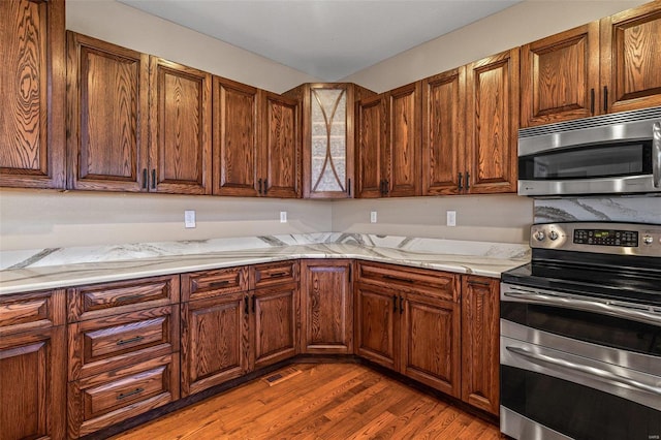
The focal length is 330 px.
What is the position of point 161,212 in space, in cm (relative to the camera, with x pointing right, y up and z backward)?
(-130, 6, -254)

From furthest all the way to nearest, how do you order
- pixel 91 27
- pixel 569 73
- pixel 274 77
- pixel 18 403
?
pixel 274 77
pixel 91 27
pixel 569 73
pixel 18 403

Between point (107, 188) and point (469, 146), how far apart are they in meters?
2.35

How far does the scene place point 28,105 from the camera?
1.70m

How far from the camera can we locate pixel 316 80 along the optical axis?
3686mm

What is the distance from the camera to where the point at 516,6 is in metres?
2.36

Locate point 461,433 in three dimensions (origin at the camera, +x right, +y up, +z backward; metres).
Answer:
(0.73, -1.20, -1.85)

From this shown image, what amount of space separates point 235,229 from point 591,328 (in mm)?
2537

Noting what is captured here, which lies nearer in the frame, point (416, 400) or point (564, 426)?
point (564, 426)

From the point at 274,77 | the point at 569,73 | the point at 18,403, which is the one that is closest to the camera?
the point at 18,403

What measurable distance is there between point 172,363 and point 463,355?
176 centimetres

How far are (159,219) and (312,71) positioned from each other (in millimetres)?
2179

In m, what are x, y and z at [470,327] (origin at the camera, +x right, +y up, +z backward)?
(0.83, -0.64, -1.96)

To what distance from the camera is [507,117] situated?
6.84 feet

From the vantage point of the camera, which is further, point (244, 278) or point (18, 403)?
point (244, 278)

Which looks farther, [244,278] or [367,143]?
[367,143]

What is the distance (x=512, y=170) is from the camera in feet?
6.75

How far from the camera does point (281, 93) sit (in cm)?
332

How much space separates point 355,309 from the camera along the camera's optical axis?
8.64 feet

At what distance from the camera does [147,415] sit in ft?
6.35

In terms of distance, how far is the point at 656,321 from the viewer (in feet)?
4.28

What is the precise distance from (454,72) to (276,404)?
8.39 feet

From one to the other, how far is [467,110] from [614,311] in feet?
4.79
